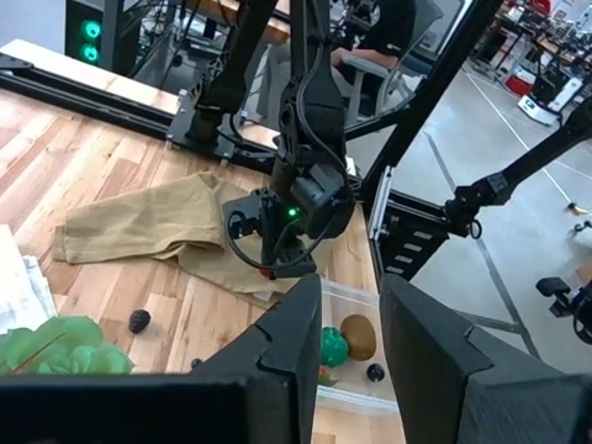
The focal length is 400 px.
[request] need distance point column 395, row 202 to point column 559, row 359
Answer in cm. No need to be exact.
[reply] about 192 cm
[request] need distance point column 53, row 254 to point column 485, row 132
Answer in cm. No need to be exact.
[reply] about 482 cm
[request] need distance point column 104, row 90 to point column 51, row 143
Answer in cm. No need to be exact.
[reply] about 19 cm
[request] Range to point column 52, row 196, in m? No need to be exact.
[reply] about 0.59 m
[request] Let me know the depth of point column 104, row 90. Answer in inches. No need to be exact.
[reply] about 32 in
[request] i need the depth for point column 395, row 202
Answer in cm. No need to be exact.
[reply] about 90 cm
